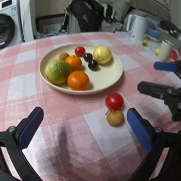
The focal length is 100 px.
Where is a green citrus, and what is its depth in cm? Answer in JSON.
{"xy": [57, 71], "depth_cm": 17.1}
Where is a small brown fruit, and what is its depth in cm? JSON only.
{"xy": [115, 117], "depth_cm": 13.2}
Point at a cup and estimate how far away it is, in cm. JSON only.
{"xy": [164, 50], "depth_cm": 45.4}
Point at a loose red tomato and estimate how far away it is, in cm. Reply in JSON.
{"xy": [114, 101], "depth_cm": 15.1}
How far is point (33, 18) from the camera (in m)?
1.085
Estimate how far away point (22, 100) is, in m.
0.168
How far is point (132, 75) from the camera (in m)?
0.240
